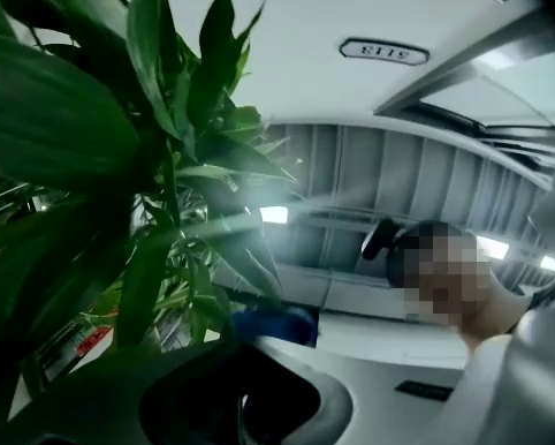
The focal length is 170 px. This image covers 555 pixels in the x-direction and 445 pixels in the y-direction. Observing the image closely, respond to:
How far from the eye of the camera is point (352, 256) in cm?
225.7

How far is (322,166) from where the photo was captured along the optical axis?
6.433 feet

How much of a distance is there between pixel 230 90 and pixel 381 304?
105.30 inches

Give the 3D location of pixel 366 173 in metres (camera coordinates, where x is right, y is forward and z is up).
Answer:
(0.989, 1.882, 0.548)

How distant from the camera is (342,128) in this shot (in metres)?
1.757

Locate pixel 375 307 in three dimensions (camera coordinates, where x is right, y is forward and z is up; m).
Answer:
(1.372, 2.096, -1.085)

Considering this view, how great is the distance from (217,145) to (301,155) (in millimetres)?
1868

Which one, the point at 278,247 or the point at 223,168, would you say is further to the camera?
the point at 278,247

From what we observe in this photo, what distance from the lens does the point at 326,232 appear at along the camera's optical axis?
7.221 ft

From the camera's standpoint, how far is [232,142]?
0.248 m

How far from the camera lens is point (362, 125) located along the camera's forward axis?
161.7cm

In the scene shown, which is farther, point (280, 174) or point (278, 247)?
point (278, 247)

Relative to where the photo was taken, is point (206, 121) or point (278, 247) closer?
point (206, 121)

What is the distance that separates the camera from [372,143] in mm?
1758

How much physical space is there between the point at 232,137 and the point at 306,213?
194.9cm

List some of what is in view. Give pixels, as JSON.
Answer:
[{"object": "broad blurred leaf", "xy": [20, 110]}]

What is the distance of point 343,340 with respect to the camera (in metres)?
2.067

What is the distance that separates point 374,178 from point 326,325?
6.747ft
